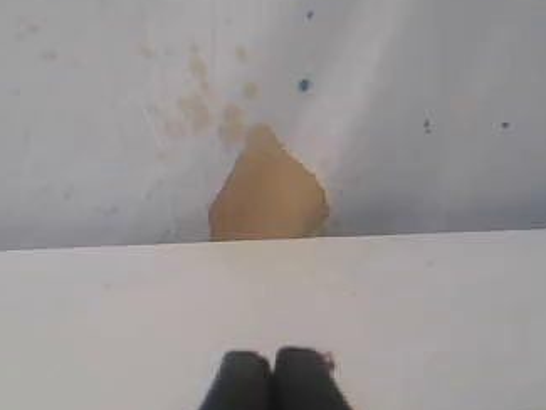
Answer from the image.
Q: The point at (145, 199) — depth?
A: Approximately 77.4 centimeters.
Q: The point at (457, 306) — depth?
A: Approximately 62.9 centimeters.
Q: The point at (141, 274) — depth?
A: Approximately 69.7 centimeters.
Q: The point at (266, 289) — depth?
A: Approximately 66.3 centimeters.
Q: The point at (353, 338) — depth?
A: Approximately 58.8 centimeters.
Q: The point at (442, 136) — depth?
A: Approximately 75.7 centimeters.
